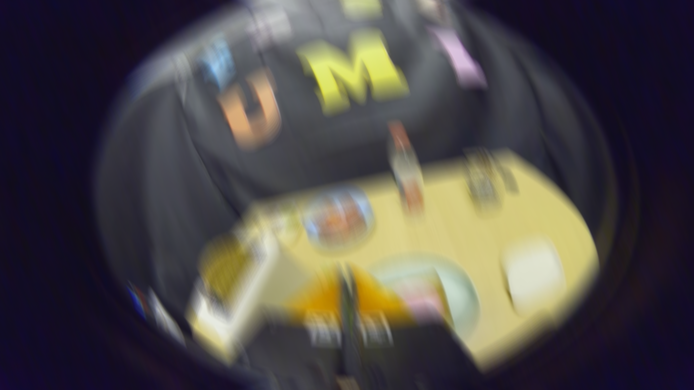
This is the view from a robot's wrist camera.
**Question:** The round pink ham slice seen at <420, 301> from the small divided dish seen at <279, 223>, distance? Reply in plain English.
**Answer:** In the real scene, the round pink ham slice seen at <420, 301> and the small divided dish seen at <279, 223> are separated by 52.1 centimeters, point to point.

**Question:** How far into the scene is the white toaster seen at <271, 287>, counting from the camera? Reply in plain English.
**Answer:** The distance from the camera to the white toaster seen at <271, 287> comes out to 18.4 centimeters.

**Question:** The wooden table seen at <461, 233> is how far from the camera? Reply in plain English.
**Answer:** The camera is separated from the wooden table seen at <461, 233> by 32.7 centimeters.

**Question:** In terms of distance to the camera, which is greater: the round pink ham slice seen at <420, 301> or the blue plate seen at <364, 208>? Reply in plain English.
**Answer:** Comparing how far the round pink ham slice seen at <420, 301> and the blue plate seen at <364, 208> are from the camera, the farther is the blue plate.

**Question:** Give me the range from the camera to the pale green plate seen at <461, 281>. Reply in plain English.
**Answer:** In this image, the depth of the pale green plate seen at <461, 281> is roughly 21.2 centimeters.

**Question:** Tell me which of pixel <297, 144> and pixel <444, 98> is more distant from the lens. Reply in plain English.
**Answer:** Between pixel <444, 98> and pixel <297, 144>, the one that lies farther from the camera is pixel <297, 144>.

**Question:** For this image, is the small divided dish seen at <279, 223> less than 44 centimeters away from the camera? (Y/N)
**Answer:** N

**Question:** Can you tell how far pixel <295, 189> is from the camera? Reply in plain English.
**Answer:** Pixel <295, 189> lies at roughly 81.8 centimeters from the camera.

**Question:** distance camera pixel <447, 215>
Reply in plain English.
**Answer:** The depth of pixel <447, 215> is 39.1 centimeters.

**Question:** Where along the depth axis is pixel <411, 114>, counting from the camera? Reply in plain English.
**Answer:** Pixel <411, 114> appears at a camera distance of 57.9 centimeters.

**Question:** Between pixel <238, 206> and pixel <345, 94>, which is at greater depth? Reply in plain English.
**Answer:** Between pixel <238, 206> and pixel <345, 94>, the more distant from the lens is pixel <238, 206>.

